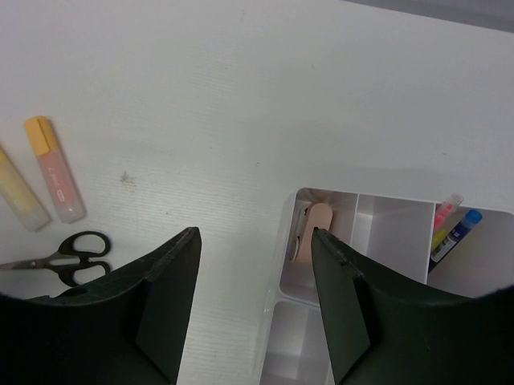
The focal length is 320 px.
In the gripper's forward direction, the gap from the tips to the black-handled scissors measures 8.1 cm.
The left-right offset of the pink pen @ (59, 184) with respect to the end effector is 20.2 cm to the left.
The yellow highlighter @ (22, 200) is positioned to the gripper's left.
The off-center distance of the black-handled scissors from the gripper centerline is 19.3 cm to the left.
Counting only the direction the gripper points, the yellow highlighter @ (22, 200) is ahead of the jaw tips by 12.0 cm.
